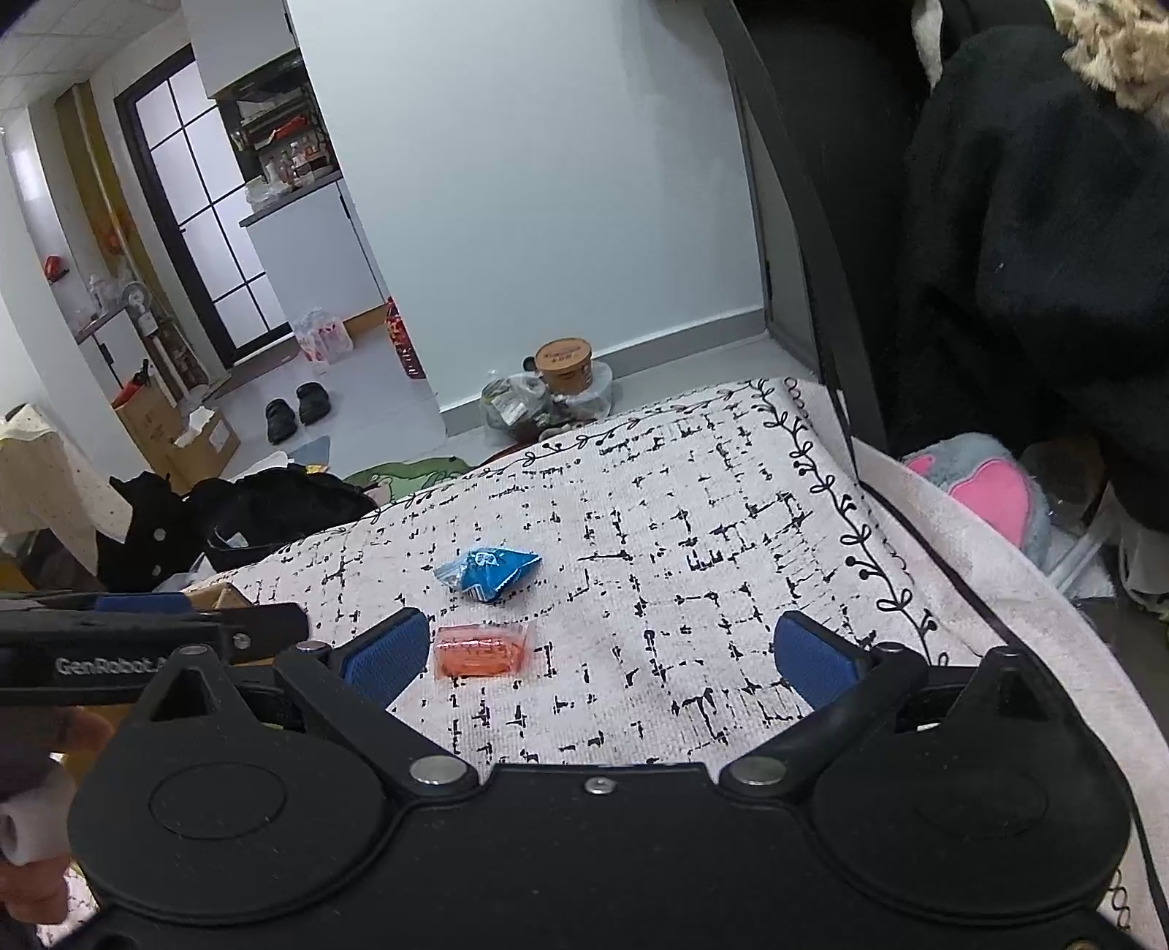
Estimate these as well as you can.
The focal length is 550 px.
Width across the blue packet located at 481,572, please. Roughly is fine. ~3 centimetres
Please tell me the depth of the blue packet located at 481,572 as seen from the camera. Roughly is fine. ~33 centimetres
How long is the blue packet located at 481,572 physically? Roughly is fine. ~5 centimetres
